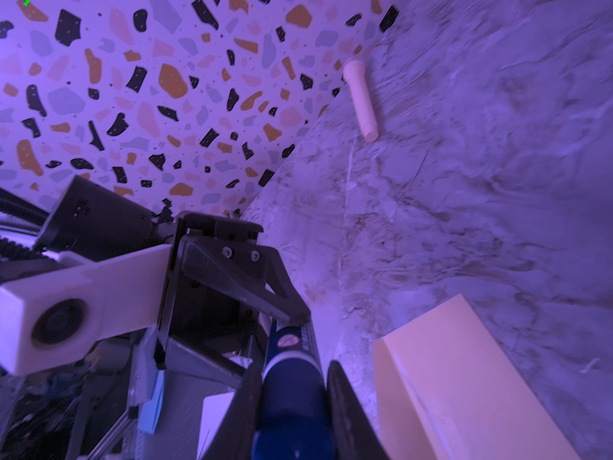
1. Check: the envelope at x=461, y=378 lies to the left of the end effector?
Nope.
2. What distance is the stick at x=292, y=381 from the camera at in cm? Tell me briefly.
The stick at x=292, y=381 sits about 8.1 cm away.
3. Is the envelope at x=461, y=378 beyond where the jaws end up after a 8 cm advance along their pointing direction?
Yep.
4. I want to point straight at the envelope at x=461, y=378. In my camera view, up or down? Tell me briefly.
Go down.
